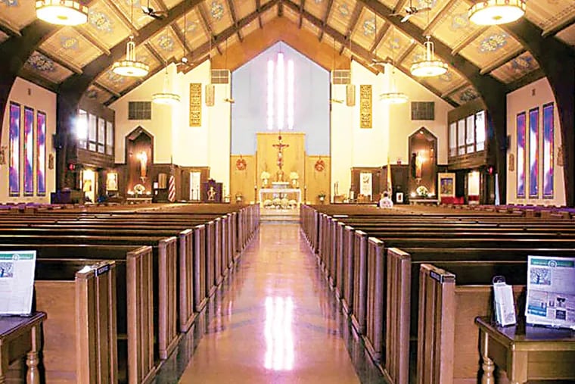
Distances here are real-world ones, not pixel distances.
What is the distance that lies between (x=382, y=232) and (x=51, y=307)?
2.70m

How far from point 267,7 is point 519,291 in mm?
18394

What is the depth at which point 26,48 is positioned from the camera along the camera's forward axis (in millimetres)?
11719

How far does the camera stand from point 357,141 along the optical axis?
21.5 metres

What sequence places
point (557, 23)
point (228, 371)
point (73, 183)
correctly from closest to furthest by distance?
point (228, 371), point (557, 23), point (73, 183)

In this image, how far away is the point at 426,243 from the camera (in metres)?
3.62

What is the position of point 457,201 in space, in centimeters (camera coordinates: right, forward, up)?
(617, 1950, -33)

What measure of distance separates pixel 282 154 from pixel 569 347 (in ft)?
69.2

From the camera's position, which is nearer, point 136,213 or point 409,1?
point 136,213

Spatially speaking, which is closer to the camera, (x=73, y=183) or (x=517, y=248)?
(x=517, y=248)

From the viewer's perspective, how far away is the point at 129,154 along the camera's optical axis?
20.8 m

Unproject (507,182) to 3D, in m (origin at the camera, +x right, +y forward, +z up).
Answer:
(6.47, 15.80, 0.29)

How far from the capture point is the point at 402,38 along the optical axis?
17.1 metres

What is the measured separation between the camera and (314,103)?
23812 mm

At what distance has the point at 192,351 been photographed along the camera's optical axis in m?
3.57

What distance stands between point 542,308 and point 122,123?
20443 mm

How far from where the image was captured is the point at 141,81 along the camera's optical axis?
20.6m

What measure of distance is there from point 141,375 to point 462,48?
14.3m

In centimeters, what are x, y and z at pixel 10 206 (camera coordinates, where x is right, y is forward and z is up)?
(-546, 1059, -28)

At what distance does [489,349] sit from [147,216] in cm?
521

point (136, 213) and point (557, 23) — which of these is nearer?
point (136, 213)

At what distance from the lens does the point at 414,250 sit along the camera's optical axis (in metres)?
3.20

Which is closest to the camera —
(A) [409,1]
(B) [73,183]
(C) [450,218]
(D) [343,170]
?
(C) [450,218]
